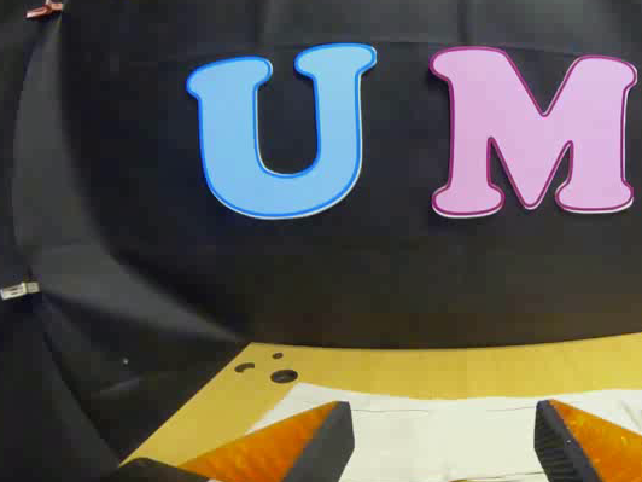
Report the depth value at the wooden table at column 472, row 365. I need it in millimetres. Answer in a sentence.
The camera is separated from the wooden table at column 472, row 365 by 668 millimetres.

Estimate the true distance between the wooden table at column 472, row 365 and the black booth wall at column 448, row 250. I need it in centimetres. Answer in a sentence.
The direct distance between the wooden table at column 472, row 365 and the black booth wall at column 448, row 250 works out to 26.8 centimetres.

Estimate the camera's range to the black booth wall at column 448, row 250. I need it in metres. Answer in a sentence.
The camera is separated from the black booth wall at column 448, row 250 by 0.634 metres.

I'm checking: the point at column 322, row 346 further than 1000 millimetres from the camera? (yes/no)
no

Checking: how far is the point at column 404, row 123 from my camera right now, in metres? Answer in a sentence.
From the viewpoint of this photo, the point at column 404, row 123 is 0.576 metres away.

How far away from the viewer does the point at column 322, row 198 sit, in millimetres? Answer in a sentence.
In camera coordinates, the point at column 322, row 198 has a depth of 644 millimetres.

